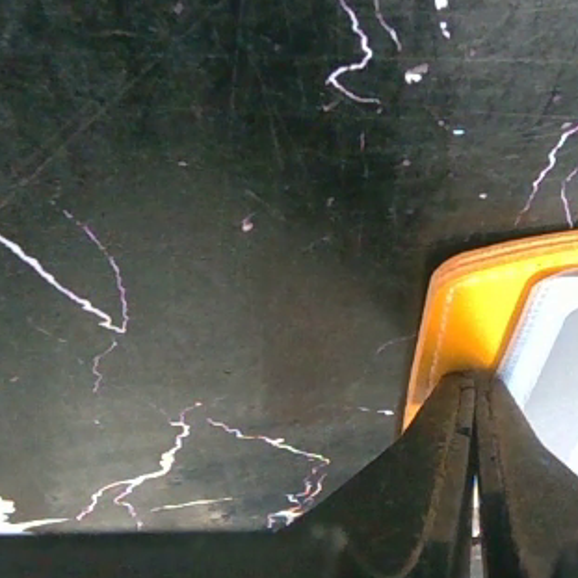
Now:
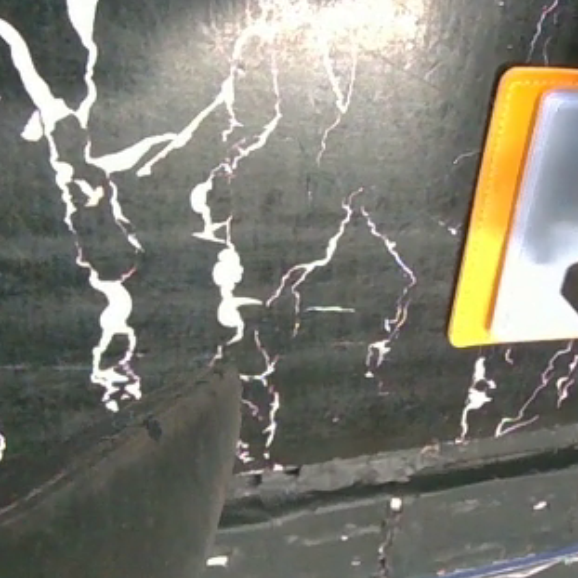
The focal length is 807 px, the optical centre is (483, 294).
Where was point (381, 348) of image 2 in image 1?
[290, 513]
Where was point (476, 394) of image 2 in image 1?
hidden
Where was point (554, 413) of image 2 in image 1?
hidden
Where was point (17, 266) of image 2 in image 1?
out of view
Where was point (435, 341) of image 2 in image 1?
hidden
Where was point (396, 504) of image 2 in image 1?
out of view
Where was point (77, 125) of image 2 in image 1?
out of view
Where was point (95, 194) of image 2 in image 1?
out of view
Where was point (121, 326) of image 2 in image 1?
out of view
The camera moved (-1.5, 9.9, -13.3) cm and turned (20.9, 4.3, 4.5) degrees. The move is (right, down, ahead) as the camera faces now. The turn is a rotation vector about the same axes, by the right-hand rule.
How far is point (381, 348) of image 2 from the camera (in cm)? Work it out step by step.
In image 1: (290, 513)
Lens distortion: small
With the camera's turn undone = (290, 513) rotated by (-20.9, -4.3, -4.5) degrees = (213, 915)
Disparity in y = 915 - 348 = 567 px
Pixels from centre = 915 - 294 = 621 px
Depth = (focal length * move down - pixels from centre * move ahead) / disparity = (807 * 9.9 - 621 * (-13.3)) / 567 = (7989.3 - (-8259.3)) / 567 = 16248.6 / 567 = 28.7 cm
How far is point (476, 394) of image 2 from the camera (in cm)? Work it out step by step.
In image 1: hidden, so can't triangulate
Estimated depth: about 32.0 cm
